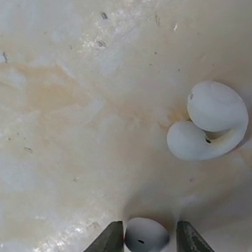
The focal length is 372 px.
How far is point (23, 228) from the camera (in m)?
0.168
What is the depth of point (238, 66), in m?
0.114
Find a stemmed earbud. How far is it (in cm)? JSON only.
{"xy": [144, 238], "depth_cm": 14.9}
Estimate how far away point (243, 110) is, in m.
0.112
